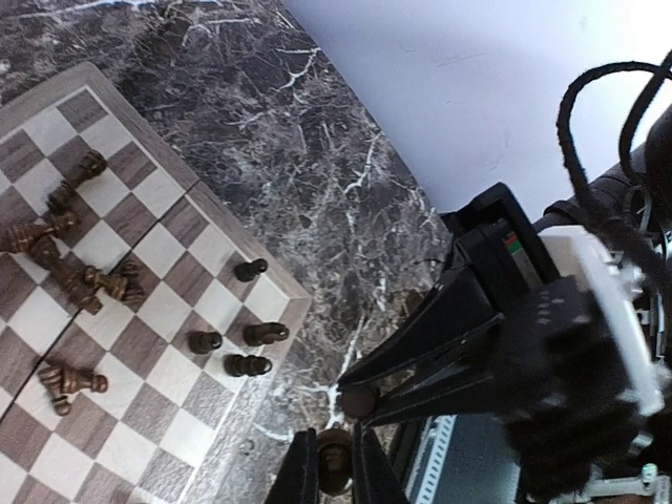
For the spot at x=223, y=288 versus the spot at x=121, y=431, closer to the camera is the spot at x=121, y=431.
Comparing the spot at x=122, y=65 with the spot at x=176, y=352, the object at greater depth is the spot at x=122, y=65.
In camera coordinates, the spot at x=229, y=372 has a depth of 9.5 in.
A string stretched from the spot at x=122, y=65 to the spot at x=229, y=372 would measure 11.2 in.
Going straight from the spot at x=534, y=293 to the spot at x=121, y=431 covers 8.7 in.
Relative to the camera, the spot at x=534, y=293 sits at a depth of 3.0 in.
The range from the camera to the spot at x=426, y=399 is 5.3 in.
